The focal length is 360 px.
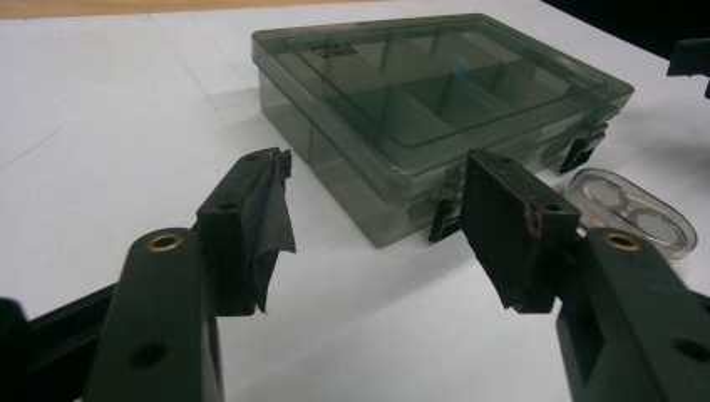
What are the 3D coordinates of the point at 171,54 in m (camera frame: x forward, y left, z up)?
(0.260, 0.132, 0.106)

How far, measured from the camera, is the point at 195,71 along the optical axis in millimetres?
249

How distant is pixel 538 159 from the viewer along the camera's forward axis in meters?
0.210

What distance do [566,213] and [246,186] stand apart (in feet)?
0.232

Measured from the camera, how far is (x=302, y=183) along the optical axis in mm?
190

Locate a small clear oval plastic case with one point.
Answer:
(632,213)

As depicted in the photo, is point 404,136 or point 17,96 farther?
point 17,96

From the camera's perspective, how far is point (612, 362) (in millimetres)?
57

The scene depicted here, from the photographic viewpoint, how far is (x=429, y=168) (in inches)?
5.47

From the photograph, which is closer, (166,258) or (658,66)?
(166,258)

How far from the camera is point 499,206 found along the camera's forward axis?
0.300 feet

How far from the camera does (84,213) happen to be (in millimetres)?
154

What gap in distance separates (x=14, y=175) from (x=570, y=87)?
0.977 feet

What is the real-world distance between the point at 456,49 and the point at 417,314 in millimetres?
185

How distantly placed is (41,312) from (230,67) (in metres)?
0.192

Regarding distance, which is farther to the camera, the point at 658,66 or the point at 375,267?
the point at 658,66

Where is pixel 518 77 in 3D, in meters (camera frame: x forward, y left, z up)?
(0.233, -0.105, 0.080)

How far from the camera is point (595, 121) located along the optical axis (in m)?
0.210
